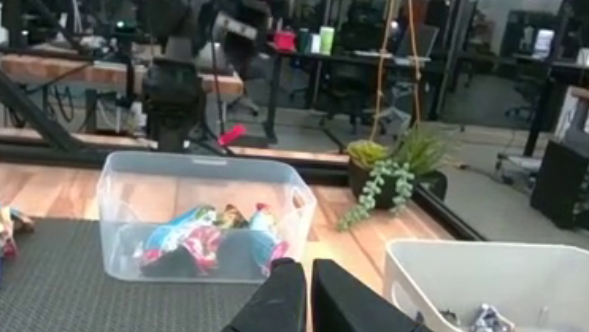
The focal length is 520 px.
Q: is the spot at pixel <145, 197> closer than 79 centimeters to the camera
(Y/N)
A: Y
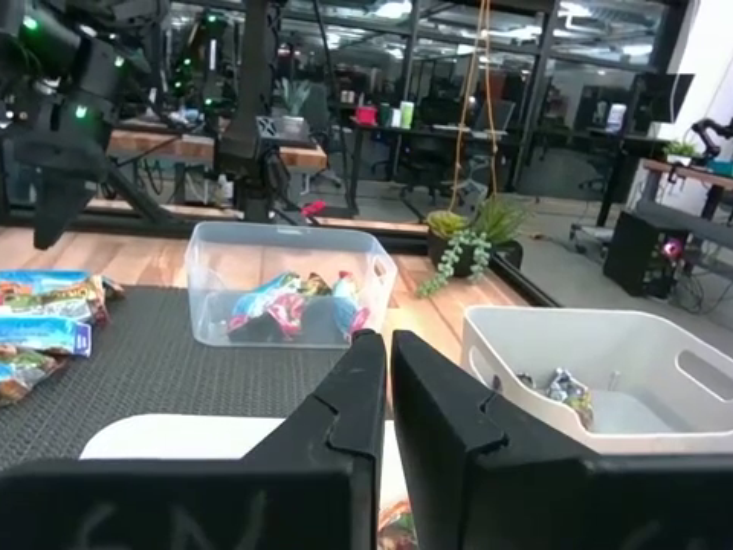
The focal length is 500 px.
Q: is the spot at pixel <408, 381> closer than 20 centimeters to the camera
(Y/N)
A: Y
